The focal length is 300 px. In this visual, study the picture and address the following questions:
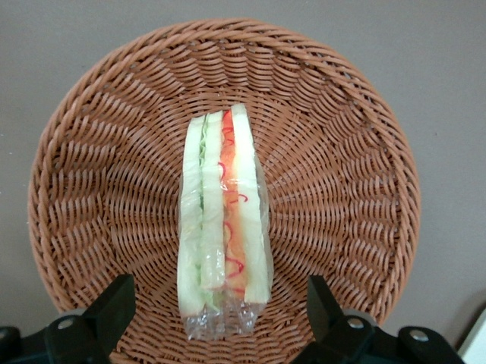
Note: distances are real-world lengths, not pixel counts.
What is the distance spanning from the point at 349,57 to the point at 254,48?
0.10 metres

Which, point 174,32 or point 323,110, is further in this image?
point 323,110

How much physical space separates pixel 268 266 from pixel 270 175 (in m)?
0.11

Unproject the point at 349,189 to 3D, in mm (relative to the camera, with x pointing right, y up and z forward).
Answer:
(91, -3, 258)

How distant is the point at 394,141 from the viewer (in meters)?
0.21

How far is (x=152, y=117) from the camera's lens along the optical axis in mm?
252

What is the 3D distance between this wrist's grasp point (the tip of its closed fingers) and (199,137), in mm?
87

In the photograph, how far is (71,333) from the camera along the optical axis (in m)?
0.10

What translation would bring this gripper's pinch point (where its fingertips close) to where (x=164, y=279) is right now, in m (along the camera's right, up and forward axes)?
(-0.062, -0.033, 0.106)

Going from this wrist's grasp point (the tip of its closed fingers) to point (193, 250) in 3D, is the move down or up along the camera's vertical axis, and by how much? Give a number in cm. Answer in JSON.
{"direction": "up", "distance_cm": 1.9}

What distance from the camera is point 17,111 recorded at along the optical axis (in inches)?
10.30

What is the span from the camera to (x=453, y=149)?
0.27 m

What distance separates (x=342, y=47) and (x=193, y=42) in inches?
5.31

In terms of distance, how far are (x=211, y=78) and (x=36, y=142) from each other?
17.1 centimetres

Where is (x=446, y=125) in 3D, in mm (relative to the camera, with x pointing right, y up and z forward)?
(186, 56, 269)

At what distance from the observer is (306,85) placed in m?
0.23

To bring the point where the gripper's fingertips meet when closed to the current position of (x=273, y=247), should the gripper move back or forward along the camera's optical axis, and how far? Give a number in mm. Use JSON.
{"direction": "forward", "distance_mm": 101}

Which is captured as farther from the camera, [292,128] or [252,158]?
[292,128]

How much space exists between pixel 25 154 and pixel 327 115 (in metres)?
0.27

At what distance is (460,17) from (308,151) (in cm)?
17.9

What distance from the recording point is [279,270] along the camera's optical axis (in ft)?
0.88

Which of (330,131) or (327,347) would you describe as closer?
(327,347)

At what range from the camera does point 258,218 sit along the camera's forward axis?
0.16 m

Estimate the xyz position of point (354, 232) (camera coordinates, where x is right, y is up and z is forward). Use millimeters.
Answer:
(96, -41, 257)

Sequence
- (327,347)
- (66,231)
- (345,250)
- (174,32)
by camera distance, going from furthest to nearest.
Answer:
(345,250)
(66,231)
(174,32)
(327,347)

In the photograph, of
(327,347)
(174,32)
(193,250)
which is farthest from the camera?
(174,32)

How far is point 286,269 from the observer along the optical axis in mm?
267
